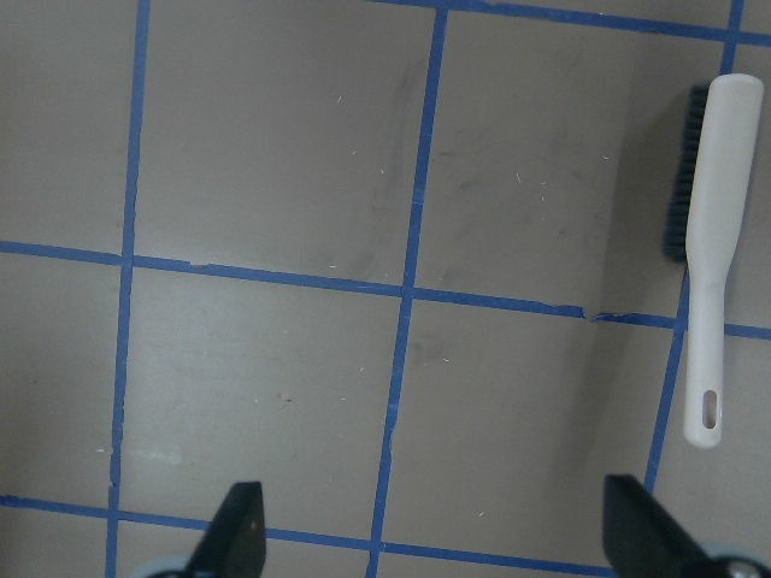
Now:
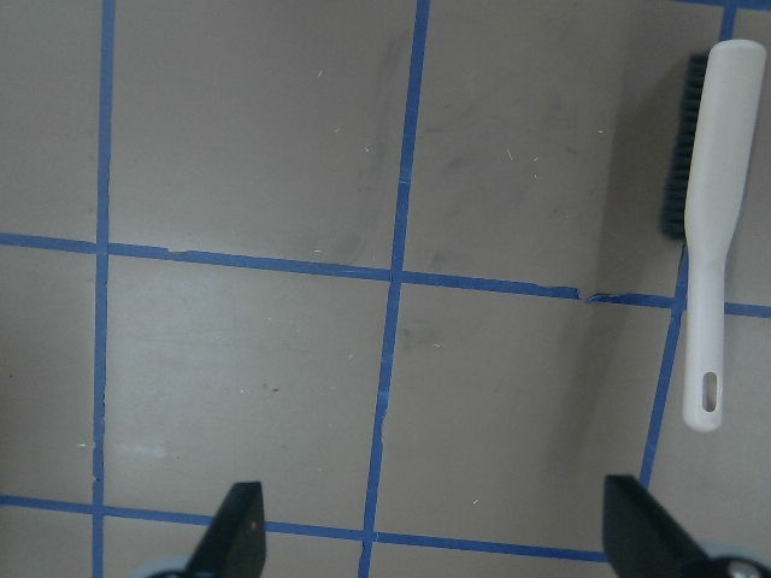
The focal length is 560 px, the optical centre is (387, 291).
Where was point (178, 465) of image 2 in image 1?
[193, 472]
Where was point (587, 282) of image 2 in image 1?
[591, 301]
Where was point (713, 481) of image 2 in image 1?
[714, 498]
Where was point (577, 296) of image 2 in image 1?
[582, 315]
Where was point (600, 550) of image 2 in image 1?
[602, 560]
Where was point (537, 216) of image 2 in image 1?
[544, 237]
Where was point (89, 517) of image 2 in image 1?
[105, 521]
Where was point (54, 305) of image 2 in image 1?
[79, 314]
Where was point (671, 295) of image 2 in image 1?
[673, 316]
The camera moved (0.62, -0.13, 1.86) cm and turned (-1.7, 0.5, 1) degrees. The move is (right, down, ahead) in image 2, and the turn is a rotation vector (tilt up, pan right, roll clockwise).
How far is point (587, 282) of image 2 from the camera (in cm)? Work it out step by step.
Same point in image 1: (591, 301)
Lens distortion: small
Without the rotation = (591, 301) rotated by (1.7, -0.5, -1) degrees = (585, 281)
Shift in x = 585 - 587 = -2 px, too small to triangulate
Depth ≈ 46.3 cm
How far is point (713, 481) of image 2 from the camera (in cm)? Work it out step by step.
Same point in image 1: (714, 498)
Lens distortion: small
Without the rotation = (714, 498) rotated by (1.7, -0.5, -1) degrees = (708, 473)
Shift in y = 473 - 481 = -8 px, too small to triangulate
Depth ≈ 49.3 cm
